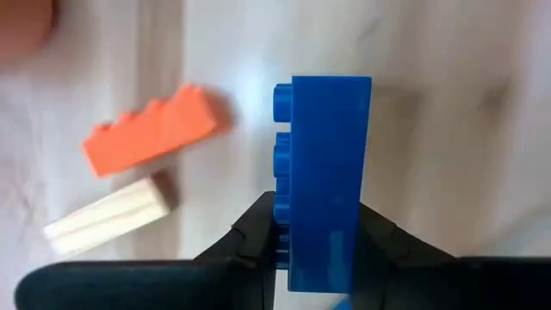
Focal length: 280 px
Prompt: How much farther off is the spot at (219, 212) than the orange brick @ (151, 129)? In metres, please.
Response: 0.038 m.

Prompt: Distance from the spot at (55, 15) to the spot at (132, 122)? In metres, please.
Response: 0.089 m.

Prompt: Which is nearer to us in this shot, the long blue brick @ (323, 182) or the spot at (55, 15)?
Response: The long blue brick @ (323, 182).

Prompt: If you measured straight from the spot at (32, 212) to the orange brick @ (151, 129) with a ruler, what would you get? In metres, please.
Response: 0.120 m.

